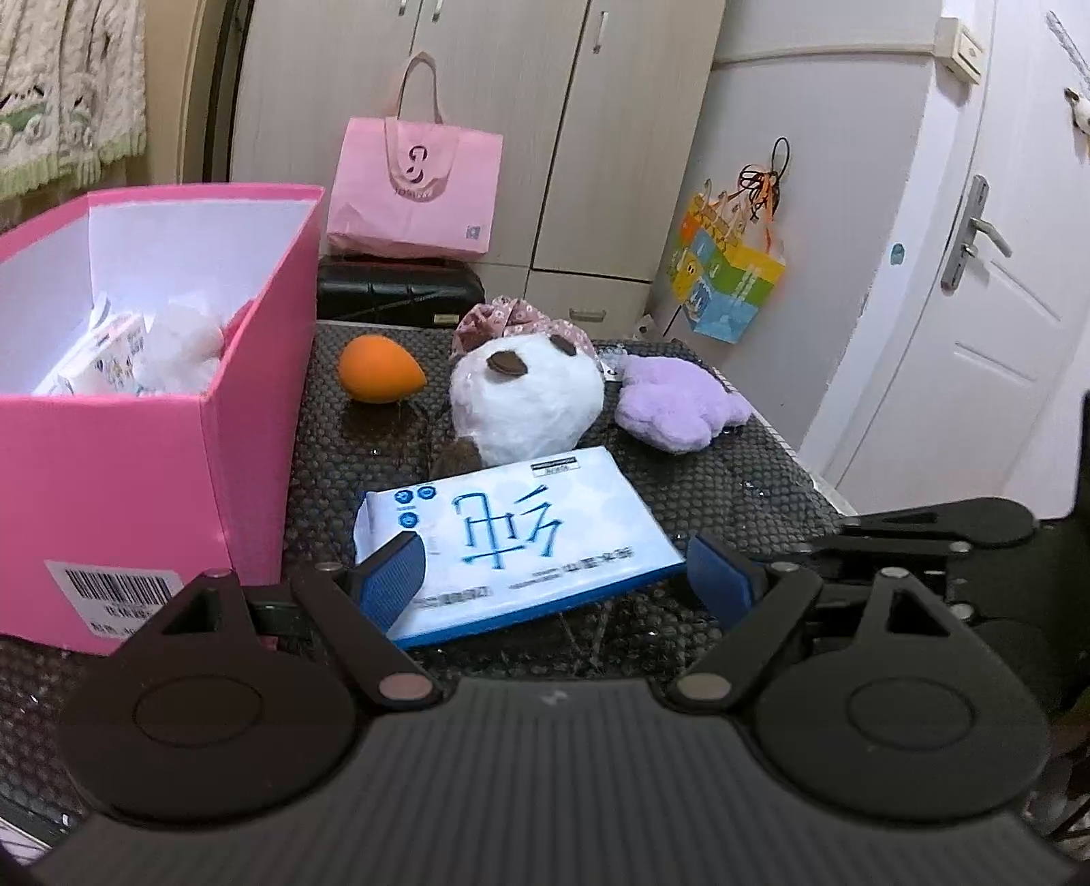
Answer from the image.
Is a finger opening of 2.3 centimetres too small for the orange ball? Yes
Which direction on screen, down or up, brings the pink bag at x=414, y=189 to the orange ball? Down
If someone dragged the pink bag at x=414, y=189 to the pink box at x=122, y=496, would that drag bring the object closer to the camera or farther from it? Closer
